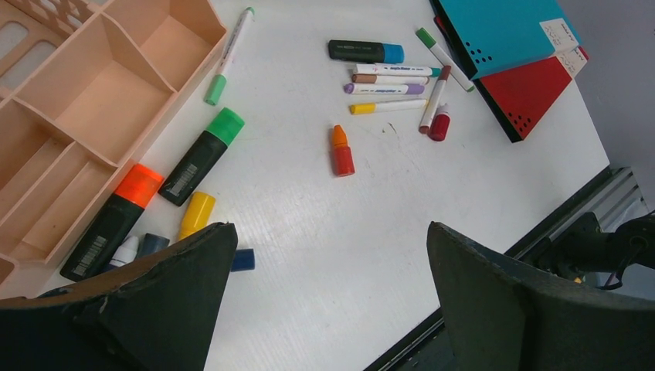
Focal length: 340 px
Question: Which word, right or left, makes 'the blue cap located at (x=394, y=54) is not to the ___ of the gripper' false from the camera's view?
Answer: right

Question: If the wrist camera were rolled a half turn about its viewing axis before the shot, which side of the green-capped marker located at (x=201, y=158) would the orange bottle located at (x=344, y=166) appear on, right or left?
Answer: left

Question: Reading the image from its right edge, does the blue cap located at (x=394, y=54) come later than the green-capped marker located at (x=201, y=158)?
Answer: no

